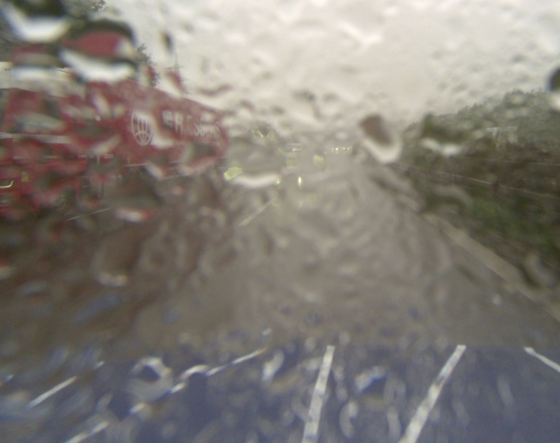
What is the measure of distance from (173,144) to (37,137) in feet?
23.5

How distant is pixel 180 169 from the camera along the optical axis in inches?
688

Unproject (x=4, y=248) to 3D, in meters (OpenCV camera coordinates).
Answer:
(-5.85, 0.44, 9.51)

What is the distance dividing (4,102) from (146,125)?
545cm

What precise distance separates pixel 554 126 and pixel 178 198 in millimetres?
50331

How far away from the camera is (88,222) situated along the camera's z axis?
33.7ft

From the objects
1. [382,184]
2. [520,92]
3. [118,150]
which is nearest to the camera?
[118,150]

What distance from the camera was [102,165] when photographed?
39.3 feet

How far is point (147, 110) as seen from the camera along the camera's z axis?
14251mm

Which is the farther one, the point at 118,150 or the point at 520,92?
the point at 520,92

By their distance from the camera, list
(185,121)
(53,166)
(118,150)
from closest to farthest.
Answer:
1. (53,166)
2. (118,150)
3. (185,121)

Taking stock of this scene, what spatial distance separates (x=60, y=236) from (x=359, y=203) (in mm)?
7662

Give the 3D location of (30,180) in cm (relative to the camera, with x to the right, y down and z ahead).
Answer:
(-557, -103, 961)

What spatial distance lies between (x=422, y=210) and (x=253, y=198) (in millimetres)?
5689

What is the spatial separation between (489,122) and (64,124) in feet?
253

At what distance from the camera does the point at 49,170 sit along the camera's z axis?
398 inches

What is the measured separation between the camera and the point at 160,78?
40820 mm

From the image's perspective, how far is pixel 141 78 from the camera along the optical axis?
33.6 meters

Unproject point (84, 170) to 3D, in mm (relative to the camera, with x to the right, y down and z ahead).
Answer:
(-5254, -1501, 11337)

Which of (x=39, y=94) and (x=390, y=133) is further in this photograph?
(x=390, y=133)

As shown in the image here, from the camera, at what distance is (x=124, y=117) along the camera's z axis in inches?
508

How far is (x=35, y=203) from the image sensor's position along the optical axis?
9990mm

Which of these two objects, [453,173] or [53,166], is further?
[453,173]
